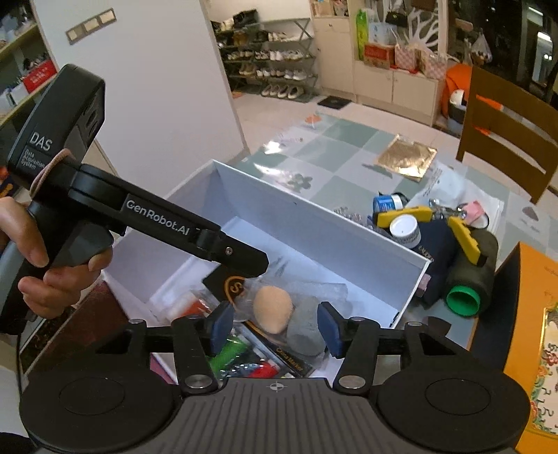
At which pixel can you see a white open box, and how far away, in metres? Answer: [314, 213], 0.255 meters
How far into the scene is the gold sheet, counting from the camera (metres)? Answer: Approximately 0.426 meters.
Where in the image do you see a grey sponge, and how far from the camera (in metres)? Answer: [305, 328], 0.229 meters
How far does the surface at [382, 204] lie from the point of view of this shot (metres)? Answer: Approximately 0.322 meters.
